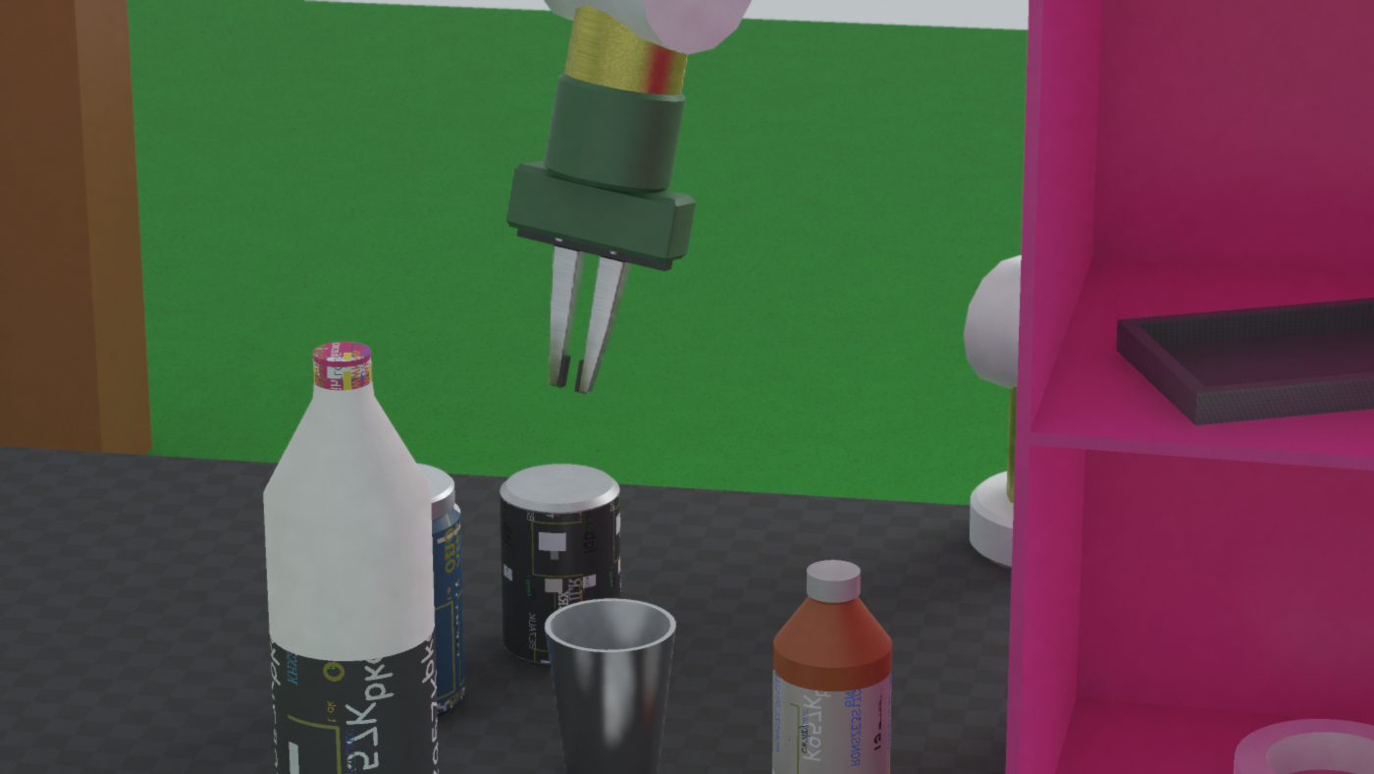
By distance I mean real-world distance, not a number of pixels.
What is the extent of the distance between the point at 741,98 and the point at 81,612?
12.835 feet

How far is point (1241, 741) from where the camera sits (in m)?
2.141

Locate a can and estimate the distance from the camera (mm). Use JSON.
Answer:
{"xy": [555, 549], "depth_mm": 2279}

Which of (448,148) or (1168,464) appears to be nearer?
(1168,464)

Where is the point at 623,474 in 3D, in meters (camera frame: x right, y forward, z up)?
(-0.079, 4.634, -0.109)

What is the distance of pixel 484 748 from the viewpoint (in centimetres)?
220.5

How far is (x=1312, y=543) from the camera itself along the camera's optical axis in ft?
7.177

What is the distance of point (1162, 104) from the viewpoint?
2.116 meters

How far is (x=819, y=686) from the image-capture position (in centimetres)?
207.4

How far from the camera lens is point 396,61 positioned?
6.451 meters

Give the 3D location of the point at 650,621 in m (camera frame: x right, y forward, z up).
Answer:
(-0.021, 2.158, -0.136)

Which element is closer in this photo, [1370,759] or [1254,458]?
[1254,458]

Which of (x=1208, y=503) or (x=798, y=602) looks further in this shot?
(x=798, y=602)

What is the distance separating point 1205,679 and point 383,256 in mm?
3320

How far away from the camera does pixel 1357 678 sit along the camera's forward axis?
2211mm

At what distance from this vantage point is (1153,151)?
2.127 meters

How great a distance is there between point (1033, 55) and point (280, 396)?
315.8 centimetres

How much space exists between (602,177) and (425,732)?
33.2 centimetres
